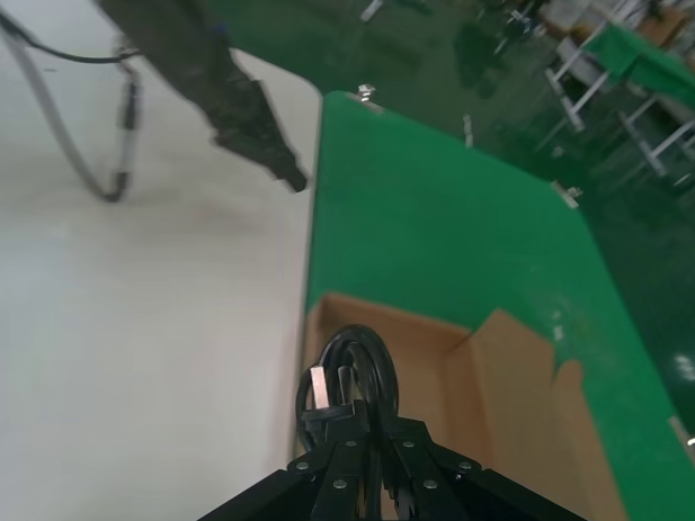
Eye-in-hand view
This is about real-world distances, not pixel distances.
Going straight from point (x=248, y=158) to point (x=153, y=149) covers 0.16 meters.
Along the camera's viewing axis, point (x=466, y=358) is 0.49 meters out.
Point (x=153, y=149) appears at a camera distance of 0.54 meters.
Comparing how far point (x=617, y=207) and point (x=598, y=405) are from the camera, the nearer is point (x=598, y=405).
The camera sees point (x=248, y=158) at a depth of 0.46 meters.
